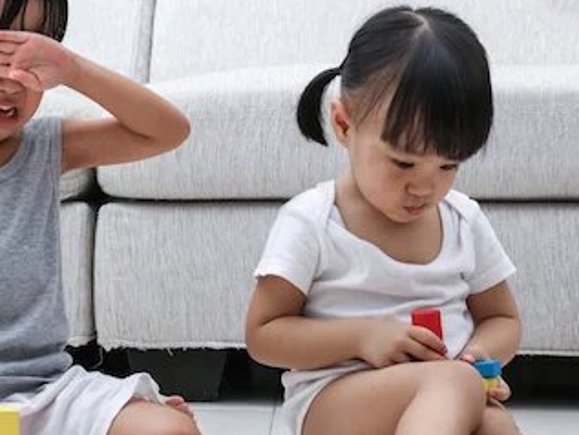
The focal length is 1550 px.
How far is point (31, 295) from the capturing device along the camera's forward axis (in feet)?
5.35

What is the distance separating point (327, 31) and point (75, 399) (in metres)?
1.15

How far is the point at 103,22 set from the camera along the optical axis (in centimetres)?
265

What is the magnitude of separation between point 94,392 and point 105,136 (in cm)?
28

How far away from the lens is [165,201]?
6.72 feet

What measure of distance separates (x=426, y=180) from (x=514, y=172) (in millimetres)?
530

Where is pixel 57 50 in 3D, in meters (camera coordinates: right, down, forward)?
(-0.23, -0.16, 1.50)

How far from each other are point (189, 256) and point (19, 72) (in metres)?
0.59

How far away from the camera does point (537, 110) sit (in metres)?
2.00

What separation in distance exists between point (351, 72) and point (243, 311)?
557 millimetres

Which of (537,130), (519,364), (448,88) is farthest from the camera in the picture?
(519,364)

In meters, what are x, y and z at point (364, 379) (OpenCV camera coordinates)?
(0.07, 0.16, 1.51)

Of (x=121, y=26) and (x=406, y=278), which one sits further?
(x=121, y=26)

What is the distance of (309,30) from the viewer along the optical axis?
8.53ft

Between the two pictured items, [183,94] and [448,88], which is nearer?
[448,88]

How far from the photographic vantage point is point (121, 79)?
1593 mm

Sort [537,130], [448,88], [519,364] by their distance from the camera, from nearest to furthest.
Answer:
[448,88]
[537,130]
[519,364]

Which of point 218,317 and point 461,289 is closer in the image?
point 461,289

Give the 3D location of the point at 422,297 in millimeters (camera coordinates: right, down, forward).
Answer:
(135, 81, 1584)

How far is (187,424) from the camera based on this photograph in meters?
1.55

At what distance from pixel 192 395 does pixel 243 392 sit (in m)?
0.14

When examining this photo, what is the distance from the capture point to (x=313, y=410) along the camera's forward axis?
157cm

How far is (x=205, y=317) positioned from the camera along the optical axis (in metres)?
2.03
